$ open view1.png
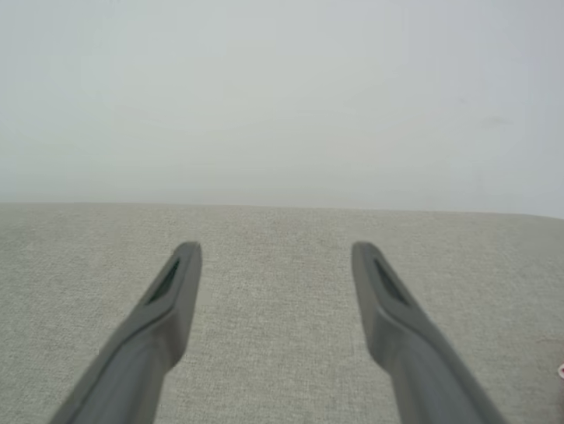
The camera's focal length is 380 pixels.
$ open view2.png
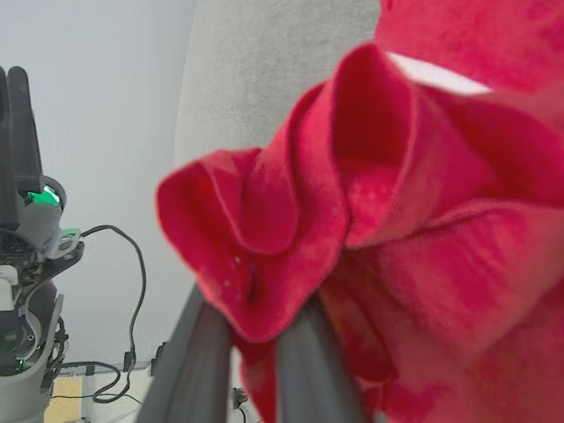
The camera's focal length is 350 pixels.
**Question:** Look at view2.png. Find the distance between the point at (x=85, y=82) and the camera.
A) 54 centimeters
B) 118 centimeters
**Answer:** A

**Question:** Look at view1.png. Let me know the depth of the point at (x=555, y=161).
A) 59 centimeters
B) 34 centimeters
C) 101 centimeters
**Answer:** A

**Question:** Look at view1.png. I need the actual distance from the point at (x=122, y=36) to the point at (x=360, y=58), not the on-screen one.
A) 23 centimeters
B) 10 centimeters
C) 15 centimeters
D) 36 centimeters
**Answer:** D

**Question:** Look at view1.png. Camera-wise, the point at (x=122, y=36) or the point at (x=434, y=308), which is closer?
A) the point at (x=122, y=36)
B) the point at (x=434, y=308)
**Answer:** B

